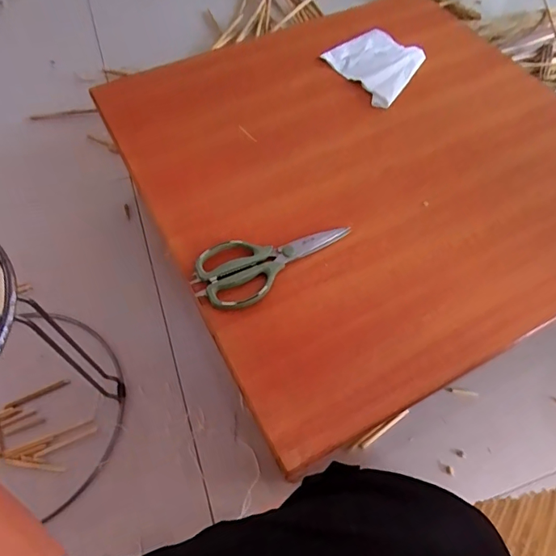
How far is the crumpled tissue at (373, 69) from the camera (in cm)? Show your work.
Edge pixels: (328, 50), (389, 107)
Real size ≈ 15.2 cm
Size in the image = sqrt((389 - 328)^2 + (107 - 50)^2) = 83 px
Focal length ≈ 460 px
Distance from the camera = focal length * real size / size in the image = 460 * 15.2 / 83 = 84.2 cm
